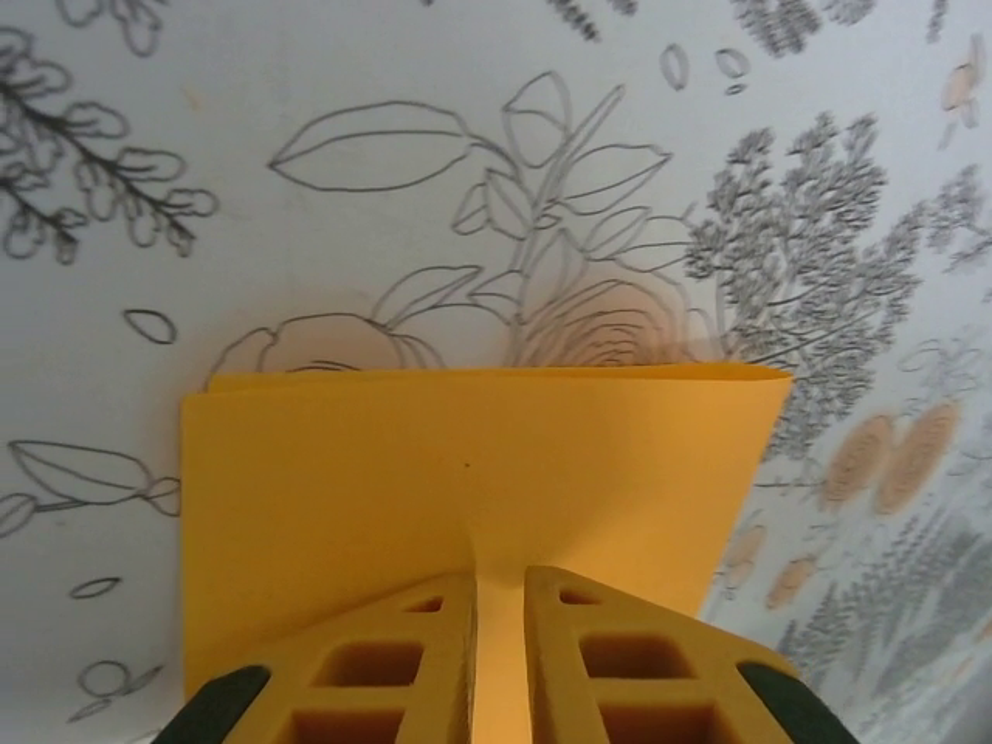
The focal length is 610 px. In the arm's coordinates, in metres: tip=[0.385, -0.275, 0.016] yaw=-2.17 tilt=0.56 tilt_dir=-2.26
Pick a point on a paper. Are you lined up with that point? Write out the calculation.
Paper: pixel (464, 464)
Going straight down, the gripper lands at: (484, 577)
Offset right in the image ≈ -0.004 m
Offset up in the image ≈ 0.025 m
Image right, in the arm's axes = (cos(yaw), sin(yaw)) = (cos(-2.17), sin(-2.17)) = (-0.564, -0.826)
Image up, in the arm's axes = (-sin(yaw), cos(yaw)) = (0.826, -0.564)
Move = offset right × image right + offset up × image up = -0.004 × (-0.564, -0.826) + 0.025 × (0.826, -0.564) = (0.023, -0.011) m
Target = tip + move = (0.385, -0.275) + (0.023, -0.011) = (0.408, -0.286) m
Length of the move = √(0.023² + (-0.011)²) = 0.025 m
Lined up (within 0.02 m)? 0.025 ≥ 0.02, so no
